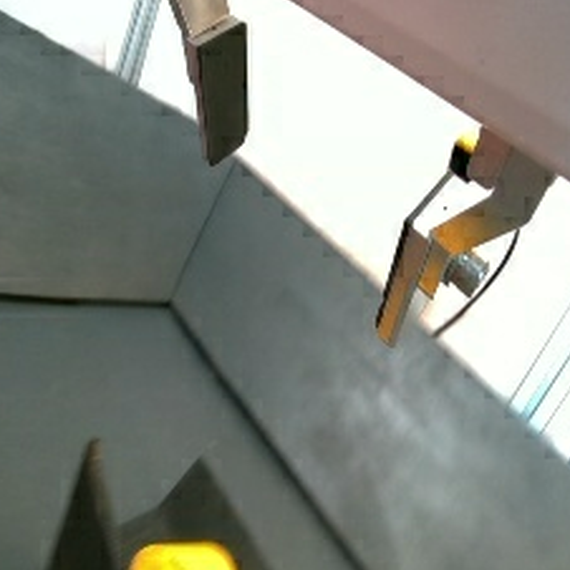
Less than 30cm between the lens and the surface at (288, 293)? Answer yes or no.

No.

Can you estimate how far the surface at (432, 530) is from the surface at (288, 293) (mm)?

248mm.

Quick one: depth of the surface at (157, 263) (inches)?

19.3in.

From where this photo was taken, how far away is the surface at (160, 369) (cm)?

40.8cm.

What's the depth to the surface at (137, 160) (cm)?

47.7cm.

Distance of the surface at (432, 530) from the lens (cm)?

35.8cm.

